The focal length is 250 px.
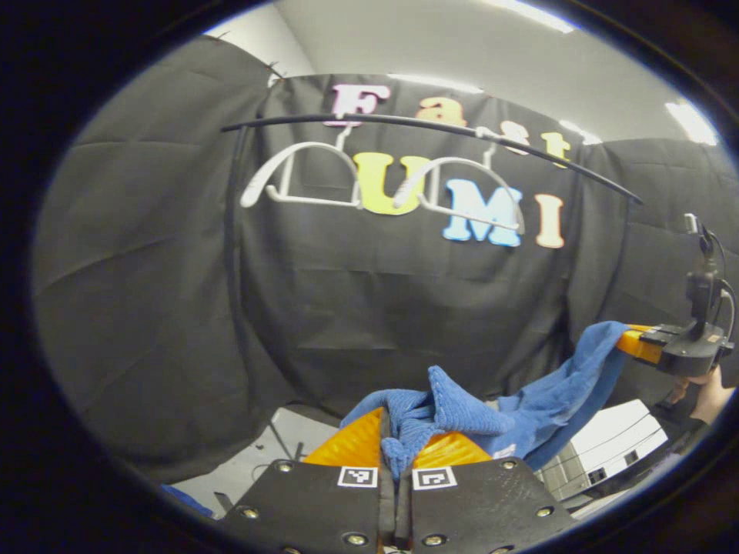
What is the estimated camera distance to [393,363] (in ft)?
3.704

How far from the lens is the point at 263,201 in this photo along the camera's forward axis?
0.957m

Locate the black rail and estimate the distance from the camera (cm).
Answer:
(445, 128), 32.3 cm

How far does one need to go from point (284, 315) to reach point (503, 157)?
1265 mm

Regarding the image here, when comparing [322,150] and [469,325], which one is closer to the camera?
[322,150]

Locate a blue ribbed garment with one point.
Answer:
(535, 395)

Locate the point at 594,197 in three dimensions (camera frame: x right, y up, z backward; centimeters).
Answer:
(103.0, 43.8, -71.4)

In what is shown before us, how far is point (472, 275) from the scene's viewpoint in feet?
3.432

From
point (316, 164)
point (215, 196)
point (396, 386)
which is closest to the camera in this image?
point (215, 196)

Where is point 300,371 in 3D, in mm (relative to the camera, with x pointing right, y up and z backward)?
(-368, -547, -1151)

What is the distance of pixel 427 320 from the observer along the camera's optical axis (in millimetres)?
1086

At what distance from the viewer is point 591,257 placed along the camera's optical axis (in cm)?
78.0

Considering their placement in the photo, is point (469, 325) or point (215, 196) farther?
point (469, 325)

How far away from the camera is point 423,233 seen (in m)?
1.002

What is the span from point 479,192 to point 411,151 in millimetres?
373

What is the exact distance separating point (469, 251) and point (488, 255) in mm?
101

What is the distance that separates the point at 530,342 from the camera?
1.181 metres

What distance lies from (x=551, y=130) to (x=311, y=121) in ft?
3.727

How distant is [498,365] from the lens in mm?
1239
